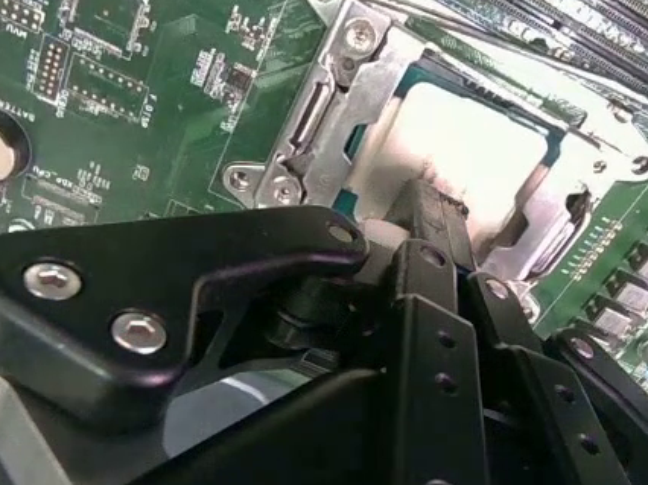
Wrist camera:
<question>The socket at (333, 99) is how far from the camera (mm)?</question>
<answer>153 mm</answer>
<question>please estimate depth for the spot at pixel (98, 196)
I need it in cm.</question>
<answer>18.1 cm</answer>
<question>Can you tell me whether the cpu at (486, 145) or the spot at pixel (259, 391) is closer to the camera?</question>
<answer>the cpu at (486, 145)</answer>
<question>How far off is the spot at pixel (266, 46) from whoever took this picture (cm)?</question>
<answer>15.3 cm</answer>
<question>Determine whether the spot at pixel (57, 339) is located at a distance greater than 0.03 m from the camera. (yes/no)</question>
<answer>yes</answer>
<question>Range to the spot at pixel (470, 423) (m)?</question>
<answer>0.078 m</answer>
